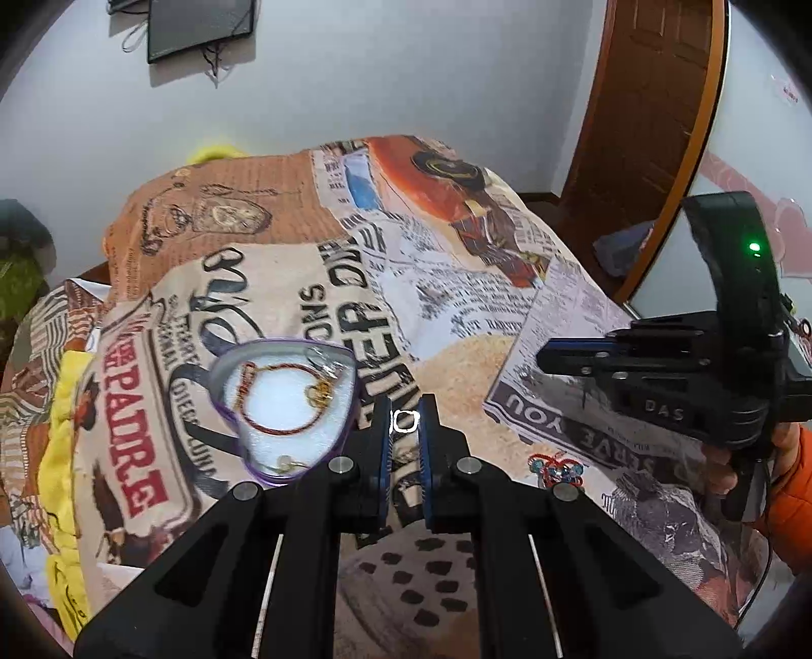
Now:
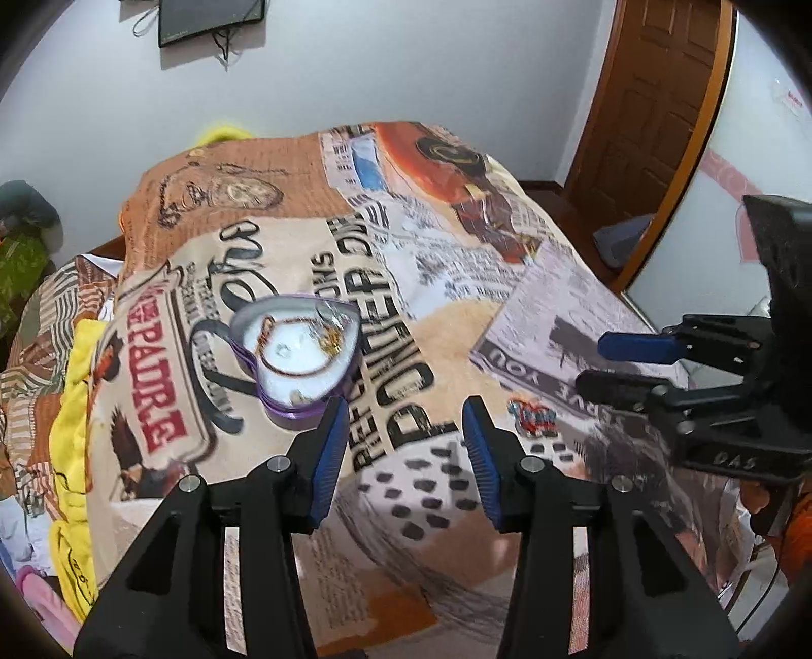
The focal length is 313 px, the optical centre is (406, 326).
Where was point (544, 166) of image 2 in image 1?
[538, 176]
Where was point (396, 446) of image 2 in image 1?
[404, 521]
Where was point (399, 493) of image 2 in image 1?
[409, 577]
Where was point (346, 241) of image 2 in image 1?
[339, 270]
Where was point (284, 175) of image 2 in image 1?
[273, 195]
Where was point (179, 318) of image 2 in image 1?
[157, 361]
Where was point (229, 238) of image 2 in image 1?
[212, 268]
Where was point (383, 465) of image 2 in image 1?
[390, 544]
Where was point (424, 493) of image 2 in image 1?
[437, 576]
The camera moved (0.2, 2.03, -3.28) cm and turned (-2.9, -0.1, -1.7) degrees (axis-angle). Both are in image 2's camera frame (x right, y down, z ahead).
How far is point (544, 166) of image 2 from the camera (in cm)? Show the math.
Same point in image 1: (538, 176)
Lens distortion: too large to triangulate
Depth ≈ 180.7 cm
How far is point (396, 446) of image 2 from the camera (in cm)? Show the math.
Same point in image 1: (404, 521)
Lens distortion: too large to triangulate
Depth ≈ 16.5 cm
